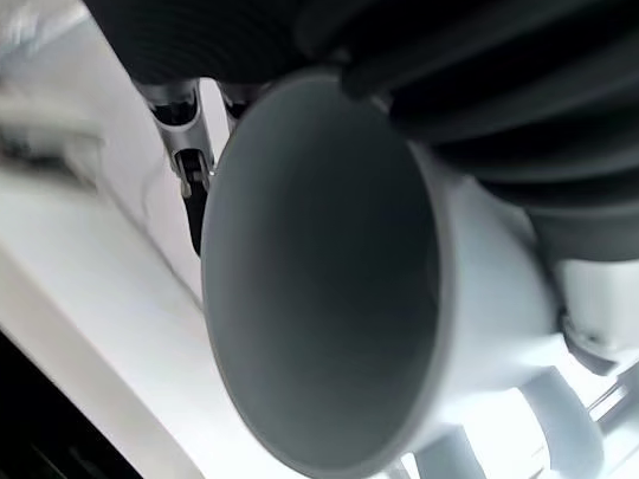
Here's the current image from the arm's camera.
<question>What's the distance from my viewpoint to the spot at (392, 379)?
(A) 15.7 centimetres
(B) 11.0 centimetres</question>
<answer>(B) 11.0 centimetres</answer>
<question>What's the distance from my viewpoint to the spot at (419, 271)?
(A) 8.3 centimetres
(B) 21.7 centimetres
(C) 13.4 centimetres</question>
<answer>(C) 13.4 centimetres</answer>
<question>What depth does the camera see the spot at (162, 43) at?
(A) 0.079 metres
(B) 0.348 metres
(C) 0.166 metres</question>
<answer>(A) 0.079 metres</answer>
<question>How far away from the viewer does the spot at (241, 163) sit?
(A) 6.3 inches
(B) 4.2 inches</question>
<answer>(B) 4.2 inches</answer>
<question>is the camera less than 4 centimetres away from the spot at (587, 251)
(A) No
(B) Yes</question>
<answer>(A) No</answer>
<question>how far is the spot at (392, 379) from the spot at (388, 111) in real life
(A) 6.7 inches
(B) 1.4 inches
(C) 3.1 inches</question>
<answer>(C) 3.1 inches</answer>
